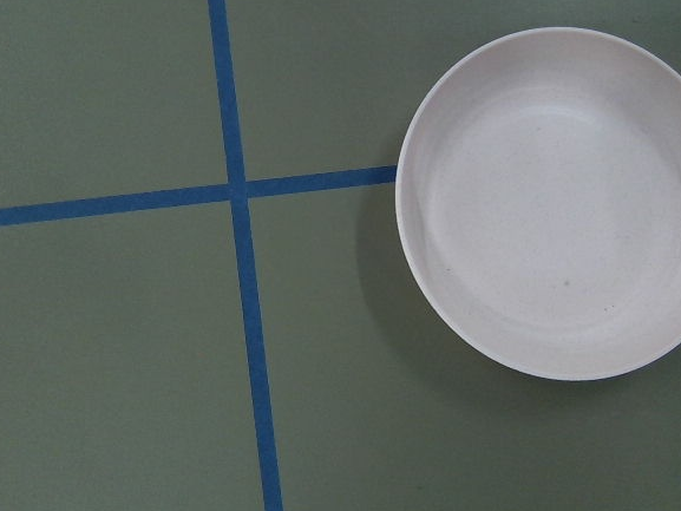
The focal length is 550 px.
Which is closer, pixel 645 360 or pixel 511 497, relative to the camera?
pixel 645 360

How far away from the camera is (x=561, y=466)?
0.321m

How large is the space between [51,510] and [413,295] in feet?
0.769

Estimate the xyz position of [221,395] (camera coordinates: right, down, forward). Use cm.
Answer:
(-6.8, 8.0, 31.3)

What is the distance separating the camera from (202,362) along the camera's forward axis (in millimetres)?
314

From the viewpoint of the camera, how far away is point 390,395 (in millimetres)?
319

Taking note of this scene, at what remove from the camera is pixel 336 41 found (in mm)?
332

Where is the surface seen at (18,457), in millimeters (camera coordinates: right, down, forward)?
(-178, 111, 305)

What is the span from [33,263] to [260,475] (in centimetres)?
17.5

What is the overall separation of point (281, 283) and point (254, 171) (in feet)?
0.223

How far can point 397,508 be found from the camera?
0.314 m

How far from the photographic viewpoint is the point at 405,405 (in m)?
0.319

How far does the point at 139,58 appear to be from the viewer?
324 mm

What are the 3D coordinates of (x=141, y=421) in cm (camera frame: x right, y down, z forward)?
(-11.2, 9.3, 31.0)

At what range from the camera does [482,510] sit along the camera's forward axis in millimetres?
317

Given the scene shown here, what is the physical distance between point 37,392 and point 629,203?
36.1 centimetres

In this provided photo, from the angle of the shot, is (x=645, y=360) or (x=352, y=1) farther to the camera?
(x=352, y=1)

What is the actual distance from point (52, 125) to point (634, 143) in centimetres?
34.7

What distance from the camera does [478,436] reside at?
1.048 feet

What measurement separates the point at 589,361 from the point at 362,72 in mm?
214
